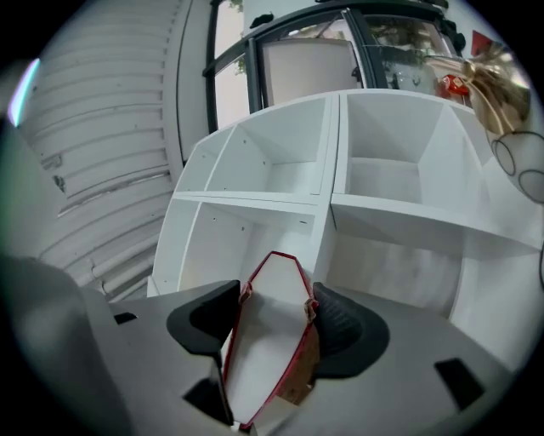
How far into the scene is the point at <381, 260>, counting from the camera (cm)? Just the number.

30.1

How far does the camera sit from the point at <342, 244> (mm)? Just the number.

360

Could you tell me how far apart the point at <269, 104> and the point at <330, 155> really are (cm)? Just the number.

108.6

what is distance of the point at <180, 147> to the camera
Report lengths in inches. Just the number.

44.4

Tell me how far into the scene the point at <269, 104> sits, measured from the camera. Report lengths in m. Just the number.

0.859

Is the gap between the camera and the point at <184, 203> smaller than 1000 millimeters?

yes

